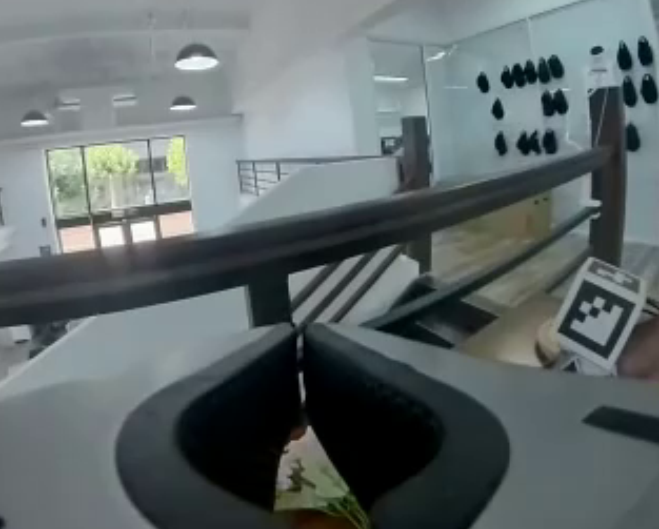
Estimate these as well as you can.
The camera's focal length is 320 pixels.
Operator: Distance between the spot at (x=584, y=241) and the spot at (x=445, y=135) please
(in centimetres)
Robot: around 197.0 cm
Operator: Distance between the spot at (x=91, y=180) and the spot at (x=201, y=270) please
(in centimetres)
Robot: around 658.4 cm
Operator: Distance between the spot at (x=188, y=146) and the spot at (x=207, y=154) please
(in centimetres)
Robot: around 42.8 cm
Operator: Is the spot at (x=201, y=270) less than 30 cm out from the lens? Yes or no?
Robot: no
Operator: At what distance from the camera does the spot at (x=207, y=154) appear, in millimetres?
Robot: around 5842 mm
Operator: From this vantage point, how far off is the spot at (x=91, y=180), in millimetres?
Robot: around 5050 mm
